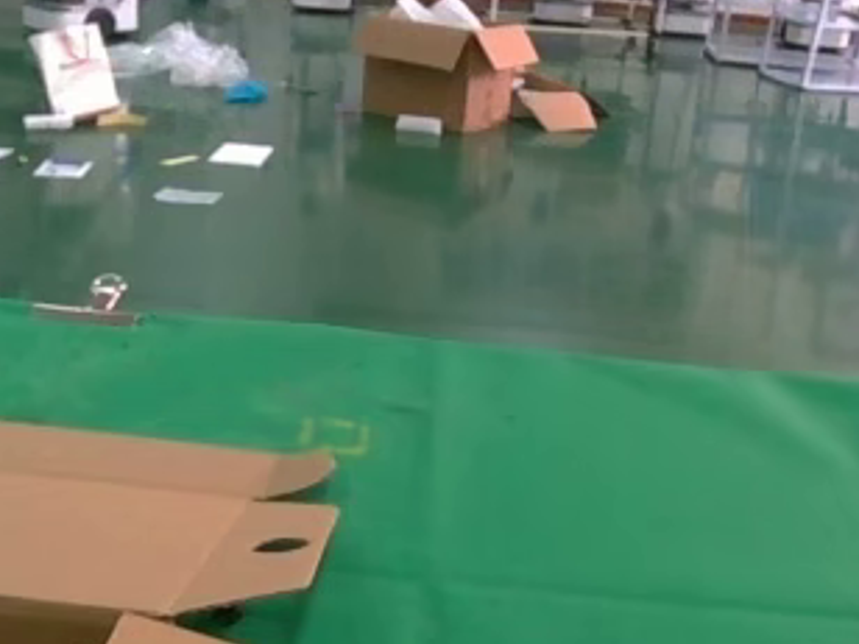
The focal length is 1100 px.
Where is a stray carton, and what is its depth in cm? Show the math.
Pixel: (444, 73)
Edges: (366, 68), (514, 80)
Apparent size = √((514 − 366)² + (80 − 68)²) = 148 px
Actual size ≈ 56.7 cm
Distance = focal length × actual size / apparent size = 1100 × 56.7 / 148 = 421.4 cm
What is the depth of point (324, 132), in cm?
404.5
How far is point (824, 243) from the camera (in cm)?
339.8
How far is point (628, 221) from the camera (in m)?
3.451
